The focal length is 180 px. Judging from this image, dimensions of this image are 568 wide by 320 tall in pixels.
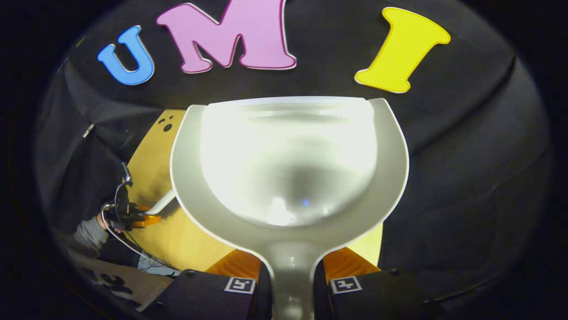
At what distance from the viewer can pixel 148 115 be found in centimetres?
71.9

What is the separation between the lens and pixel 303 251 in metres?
0.105

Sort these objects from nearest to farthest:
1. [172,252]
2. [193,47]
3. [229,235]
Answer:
[229,235]
[193,47]
[172,252]

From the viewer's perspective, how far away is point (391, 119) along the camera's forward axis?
0.453 ft

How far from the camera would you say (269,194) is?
6.24 inches

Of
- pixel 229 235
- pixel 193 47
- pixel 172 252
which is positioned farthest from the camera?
pixel 172 252

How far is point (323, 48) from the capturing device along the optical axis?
0.304 m

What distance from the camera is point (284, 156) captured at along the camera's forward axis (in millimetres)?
168

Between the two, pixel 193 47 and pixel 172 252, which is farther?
pixel 172 252

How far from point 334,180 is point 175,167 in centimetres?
14.5

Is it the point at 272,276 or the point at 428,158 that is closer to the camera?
the point at 272,276

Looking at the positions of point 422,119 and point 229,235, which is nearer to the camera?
point 229,235

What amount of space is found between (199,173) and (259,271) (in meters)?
0.118

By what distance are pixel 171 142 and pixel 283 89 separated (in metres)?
0.553

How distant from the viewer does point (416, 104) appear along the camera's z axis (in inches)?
15.42

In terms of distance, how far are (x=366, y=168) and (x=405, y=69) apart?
1.181 ft

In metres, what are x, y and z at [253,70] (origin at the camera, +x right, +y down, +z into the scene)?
(-0.085, -0.277, 0.413)

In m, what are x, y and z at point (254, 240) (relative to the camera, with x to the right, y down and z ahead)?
(-0.023, 0.069, 0.118)

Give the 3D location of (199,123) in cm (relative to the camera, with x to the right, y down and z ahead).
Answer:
(-9.3, -4.6, 17.1)

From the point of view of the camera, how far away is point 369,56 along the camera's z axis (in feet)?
0.963

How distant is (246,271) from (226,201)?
8.5cm

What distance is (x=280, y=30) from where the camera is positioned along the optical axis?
271mm

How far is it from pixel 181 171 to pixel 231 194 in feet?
0.175
